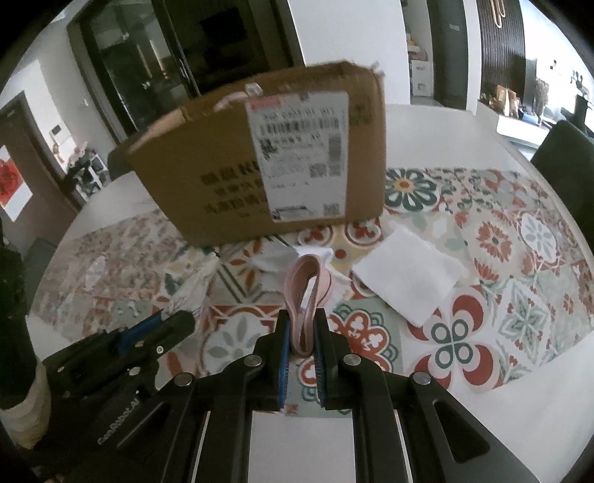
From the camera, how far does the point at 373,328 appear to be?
173 millimetres

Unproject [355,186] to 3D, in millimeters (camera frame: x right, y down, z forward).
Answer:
(51, -64, 202)

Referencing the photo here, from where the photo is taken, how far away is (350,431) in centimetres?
12.9

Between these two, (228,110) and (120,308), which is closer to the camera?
(228,110)

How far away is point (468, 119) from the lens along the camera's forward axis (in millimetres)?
367

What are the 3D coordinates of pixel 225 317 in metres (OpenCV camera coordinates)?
(-0.072, 0.060, 0.208)

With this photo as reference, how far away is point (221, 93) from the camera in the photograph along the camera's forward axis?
23.3 centimetres

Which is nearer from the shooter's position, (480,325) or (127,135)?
(480,325)

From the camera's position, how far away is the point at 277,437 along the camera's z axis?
13.5cm

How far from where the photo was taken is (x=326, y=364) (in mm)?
78

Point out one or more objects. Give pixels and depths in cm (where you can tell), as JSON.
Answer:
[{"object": "flat folded white cloth", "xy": [408, 279], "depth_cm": 18.7}, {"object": "white shipping label", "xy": [299, 156], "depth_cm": 17.5}, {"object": "pink elastic band", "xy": [308, 294]}]

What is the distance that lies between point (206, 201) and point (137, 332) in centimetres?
13.9

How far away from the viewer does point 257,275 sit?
229mm

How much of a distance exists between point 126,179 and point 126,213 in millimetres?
301

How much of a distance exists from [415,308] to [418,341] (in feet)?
0.09

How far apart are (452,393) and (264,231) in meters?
0.24

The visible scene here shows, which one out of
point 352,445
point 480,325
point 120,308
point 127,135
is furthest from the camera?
point 127,135

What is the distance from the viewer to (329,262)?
20.7 centimetres
